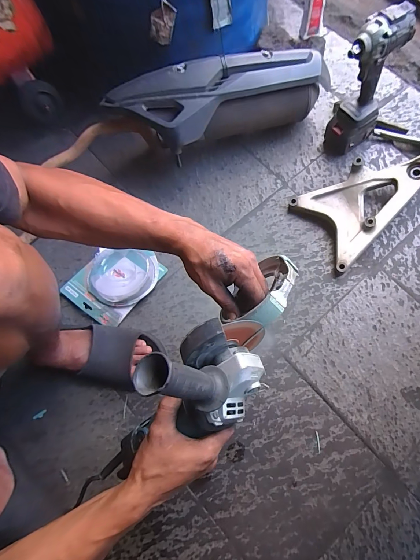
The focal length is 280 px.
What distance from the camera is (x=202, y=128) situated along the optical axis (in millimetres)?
660

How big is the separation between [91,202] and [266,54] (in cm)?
53.7

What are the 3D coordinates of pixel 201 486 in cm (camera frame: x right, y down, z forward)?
(-1.2, 39.0, 49.1)

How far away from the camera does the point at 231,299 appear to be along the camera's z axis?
37.1 centimetres

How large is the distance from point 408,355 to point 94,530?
1.917 ft

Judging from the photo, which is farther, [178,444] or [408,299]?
[408,299]

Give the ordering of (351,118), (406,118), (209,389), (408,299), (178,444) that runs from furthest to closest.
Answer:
(406,118), (351,118), (408,299), (178,444), (209,389)

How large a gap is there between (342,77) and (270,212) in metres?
0.48

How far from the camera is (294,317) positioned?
583 mm

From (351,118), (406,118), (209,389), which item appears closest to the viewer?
(209,389)

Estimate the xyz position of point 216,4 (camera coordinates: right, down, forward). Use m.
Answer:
(0.030, -0.597, 0.723)

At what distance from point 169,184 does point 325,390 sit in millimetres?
611

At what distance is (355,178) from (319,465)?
62.5cm

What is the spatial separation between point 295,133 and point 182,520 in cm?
90.7

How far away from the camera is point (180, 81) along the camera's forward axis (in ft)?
2.10

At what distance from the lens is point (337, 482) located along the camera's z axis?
17.60 inches

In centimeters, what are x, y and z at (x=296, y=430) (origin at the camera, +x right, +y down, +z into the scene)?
(17.2, 29.7, 49.7)

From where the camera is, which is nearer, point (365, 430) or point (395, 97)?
point (365, 430)

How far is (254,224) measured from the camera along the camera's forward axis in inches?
27.07

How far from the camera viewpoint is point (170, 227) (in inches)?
14.77

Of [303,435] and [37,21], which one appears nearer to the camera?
[303,435]

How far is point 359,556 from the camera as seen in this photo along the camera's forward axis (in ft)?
1.31

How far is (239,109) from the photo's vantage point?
2.240 ft
